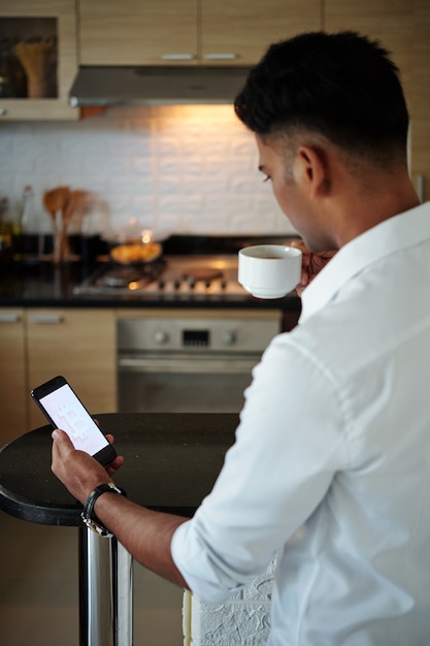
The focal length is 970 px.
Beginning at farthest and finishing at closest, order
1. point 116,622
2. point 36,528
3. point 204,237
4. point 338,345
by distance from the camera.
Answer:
point 204,237 → point 36,528 → point 116,622 → point 338,345

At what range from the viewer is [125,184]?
4242 mm

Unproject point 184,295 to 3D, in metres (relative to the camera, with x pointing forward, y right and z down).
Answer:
(3.67, -0.12, -0.10)

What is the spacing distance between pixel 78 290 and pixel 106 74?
831 millimetres

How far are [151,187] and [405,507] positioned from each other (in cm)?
324

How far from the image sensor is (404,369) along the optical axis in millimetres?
1078

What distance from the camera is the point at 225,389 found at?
12.5ft

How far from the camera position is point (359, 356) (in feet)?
3.47

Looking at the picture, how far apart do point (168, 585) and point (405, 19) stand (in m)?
2.26

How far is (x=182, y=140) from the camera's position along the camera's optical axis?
4180 millimetres

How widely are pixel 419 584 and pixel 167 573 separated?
318mm

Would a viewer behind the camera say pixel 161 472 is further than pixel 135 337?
No

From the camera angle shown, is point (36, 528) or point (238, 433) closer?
point (238, 433)

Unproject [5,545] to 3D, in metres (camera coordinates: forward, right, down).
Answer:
(3.44, -0.74, 0.79)

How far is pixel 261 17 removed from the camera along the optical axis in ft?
12.1

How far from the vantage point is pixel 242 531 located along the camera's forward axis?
1114 millimetres

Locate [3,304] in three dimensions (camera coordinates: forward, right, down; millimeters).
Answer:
(3645, -792, -68)

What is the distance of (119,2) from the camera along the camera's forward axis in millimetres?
3701

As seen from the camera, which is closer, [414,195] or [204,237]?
[414,195]

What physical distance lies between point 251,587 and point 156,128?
2.74 meters

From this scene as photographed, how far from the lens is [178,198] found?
4.24m

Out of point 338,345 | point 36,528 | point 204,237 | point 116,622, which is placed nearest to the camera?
point 338,345

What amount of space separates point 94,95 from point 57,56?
0.95ft
